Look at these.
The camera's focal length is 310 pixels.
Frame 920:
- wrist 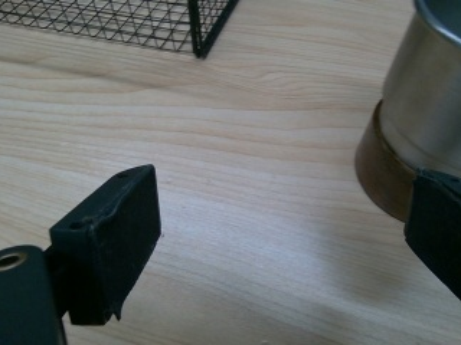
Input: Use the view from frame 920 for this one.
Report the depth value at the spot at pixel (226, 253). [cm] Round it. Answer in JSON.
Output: {"result_cm": 14}
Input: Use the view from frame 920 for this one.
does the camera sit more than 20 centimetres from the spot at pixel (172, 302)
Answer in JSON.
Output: {"result": false}
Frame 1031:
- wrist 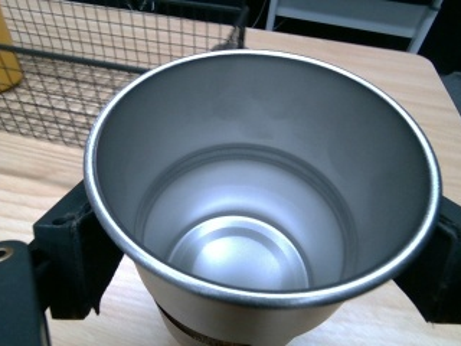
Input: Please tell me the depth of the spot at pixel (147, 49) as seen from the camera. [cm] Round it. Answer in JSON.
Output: {"result_cm": 37}
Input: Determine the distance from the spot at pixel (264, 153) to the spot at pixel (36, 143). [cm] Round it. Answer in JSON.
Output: {"result_cm": 21}
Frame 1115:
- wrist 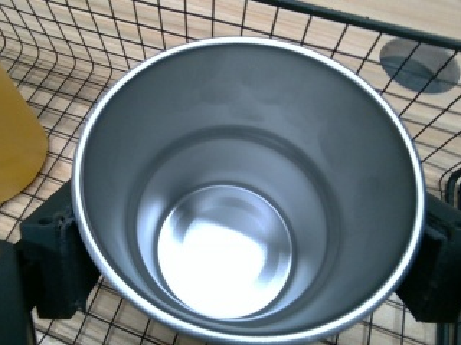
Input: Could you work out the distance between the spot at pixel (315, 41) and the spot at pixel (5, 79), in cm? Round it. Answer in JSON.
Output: {"result_cm": 18}
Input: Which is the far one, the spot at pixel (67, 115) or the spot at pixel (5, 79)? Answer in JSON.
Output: {"result": "spot at pixel (67, 115)"}
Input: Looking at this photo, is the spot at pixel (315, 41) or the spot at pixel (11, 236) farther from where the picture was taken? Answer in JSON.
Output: {"result": "spot at pixel (315, 41)"}
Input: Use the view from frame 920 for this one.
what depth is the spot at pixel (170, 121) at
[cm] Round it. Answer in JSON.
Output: {"result_cm": 19}
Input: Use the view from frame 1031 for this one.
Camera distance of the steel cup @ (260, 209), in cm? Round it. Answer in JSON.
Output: {"result_cm": 12}
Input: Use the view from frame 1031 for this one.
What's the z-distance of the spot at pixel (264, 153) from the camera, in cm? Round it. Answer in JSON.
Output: {"result_cm": 11}
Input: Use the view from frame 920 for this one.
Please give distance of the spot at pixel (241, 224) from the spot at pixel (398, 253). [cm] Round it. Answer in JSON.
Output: {"result_cm": 7}
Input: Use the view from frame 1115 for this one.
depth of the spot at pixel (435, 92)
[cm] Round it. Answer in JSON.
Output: {"result_cm": 20}
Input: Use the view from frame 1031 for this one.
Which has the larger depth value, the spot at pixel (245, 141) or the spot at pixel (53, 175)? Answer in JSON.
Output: {"result": "spot at pixel (53, 175)"}
